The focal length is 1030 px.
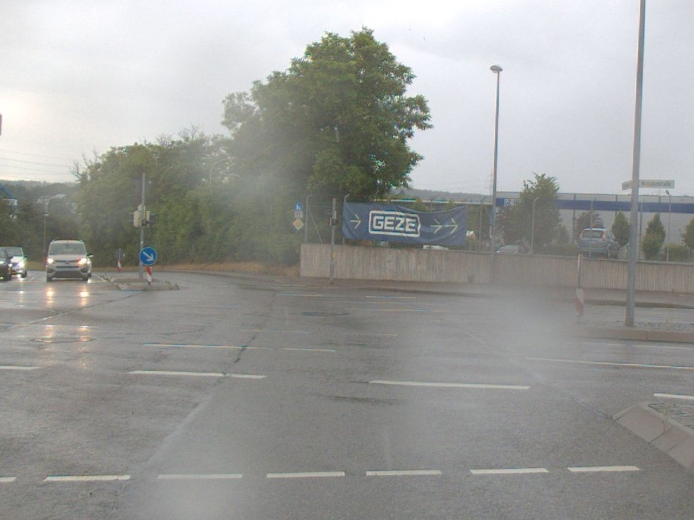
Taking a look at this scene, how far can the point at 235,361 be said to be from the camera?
13793 millimetres

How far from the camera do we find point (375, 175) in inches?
2028

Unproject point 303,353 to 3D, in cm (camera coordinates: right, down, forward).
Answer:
(-62, 127, 1474)

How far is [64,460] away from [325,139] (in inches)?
1656

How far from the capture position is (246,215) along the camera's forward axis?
6562 cm

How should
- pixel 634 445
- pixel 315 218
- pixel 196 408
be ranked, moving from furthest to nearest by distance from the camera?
pixel 315 218 > pixel 196 408 > pixel 634 445

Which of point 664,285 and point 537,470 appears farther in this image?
point 664,285

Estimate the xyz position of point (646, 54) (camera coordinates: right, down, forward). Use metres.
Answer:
(5.77, -3.79, 19.54)

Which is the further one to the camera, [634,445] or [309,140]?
[309,140]

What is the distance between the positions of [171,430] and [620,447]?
11.8ft

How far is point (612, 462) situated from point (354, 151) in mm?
41666

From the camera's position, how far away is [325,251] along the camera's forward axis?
1814 inches

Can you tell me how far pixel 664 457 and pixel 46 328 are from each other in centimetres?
1427

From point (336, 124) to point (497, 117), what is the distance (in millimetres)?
16424

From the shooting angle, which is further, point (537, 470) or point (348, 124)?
point (348, 124)

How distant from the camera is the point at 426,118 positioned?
5033 centimetres

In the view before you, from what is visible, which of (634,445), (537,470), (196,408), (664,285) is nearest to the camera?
(537,470)

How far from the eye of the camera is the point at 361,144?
158ft

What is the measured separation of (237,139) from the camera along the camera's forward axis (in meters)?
61.6

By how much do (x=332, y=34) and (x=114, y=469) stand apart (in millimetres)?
43647

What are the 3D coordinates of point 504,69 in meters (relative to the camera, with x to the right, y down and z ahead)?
(5.90, -6.82, 38.35)

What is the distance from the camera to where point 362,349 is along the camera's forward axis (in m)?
15.3

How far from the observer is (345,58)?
48662 mm
